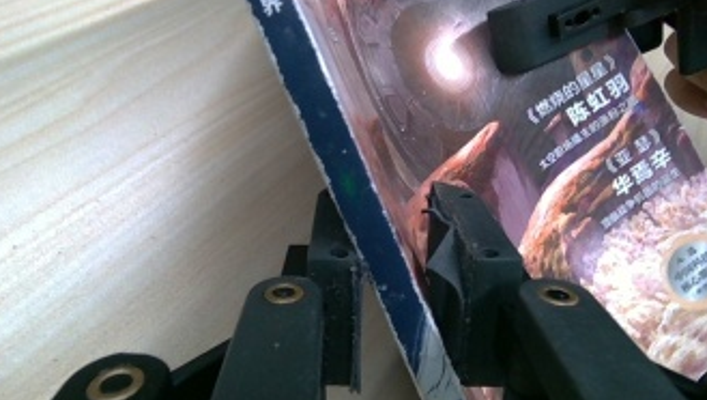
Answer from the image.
What's the range from the camera to the point at [607, 46]? Give it in cm. No need to be exact. Format: JSON -> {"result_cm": 18}
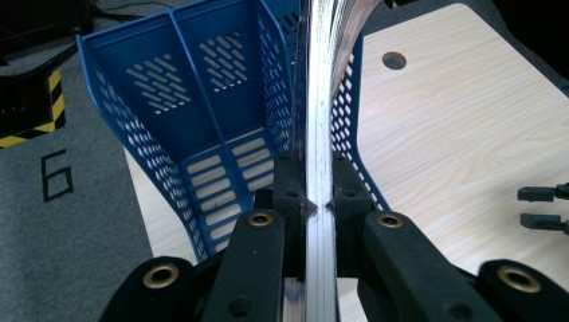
What's the range from the camera to the point at [132, 263]? Give it in cm. No need to be exact. Format: JSON -> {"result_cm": 103}
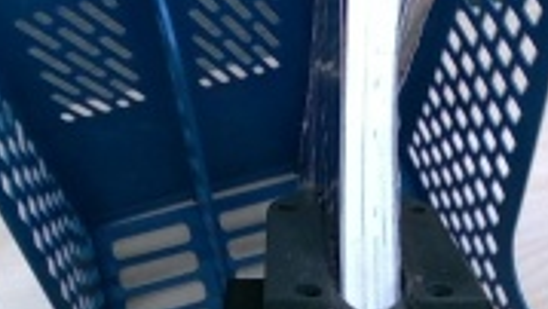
What's the range from the camera to the point at [44, 148]? Give it in cm. No need to be exact. Format: JSON -> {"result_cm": 39}
